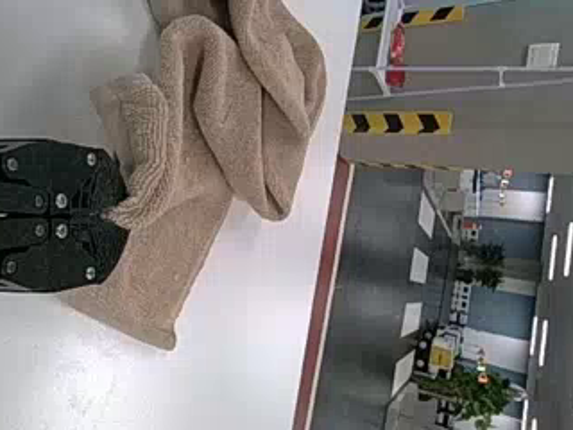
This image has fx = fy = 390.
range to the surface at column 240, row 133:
1ft.
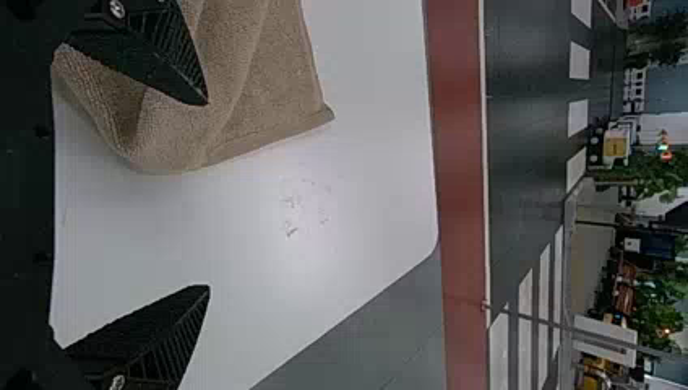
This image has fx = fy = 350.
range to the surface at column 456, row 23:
8ft.
